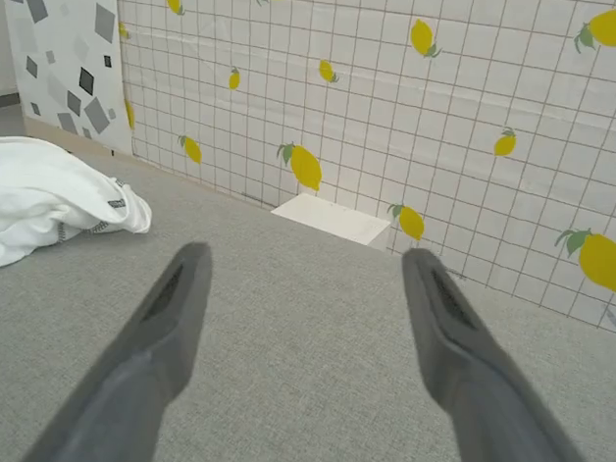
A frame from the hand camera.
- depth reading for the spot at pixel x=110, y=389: 76 millimeters
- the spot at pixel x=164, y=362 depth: 88 millimeters
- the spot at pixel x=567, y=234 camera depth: 841 millimeters
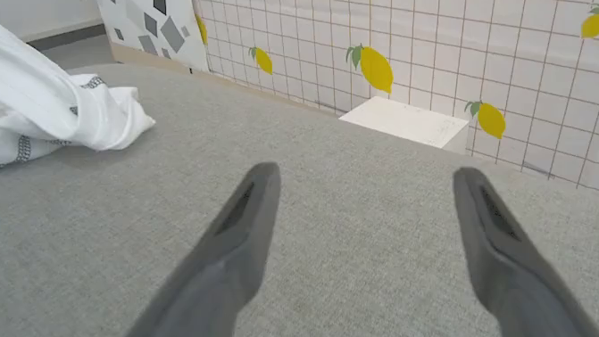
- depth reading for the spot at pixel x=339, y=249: 234 millimeters
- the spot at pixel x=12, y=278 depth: 237 millimeters
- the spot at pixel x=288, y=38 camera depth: 1039 millimeters
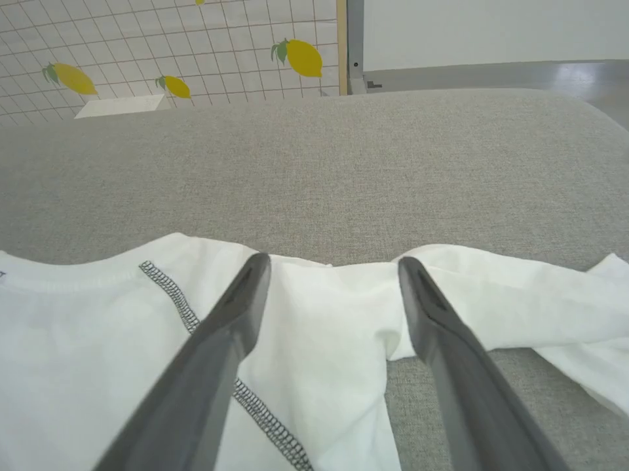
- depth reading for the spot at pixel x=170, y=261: 208 millimeters
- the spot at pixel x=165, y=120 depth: 343 millimeters
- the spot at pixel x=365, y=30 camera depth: 872 millimeters
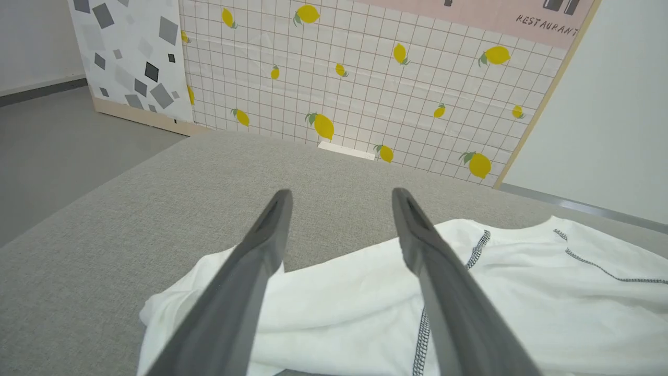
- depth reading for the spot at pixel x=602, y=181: 1024 millimeters
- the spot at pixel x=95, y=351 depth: 168 millimeters
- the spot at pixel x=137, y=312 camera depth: 193 millimeters
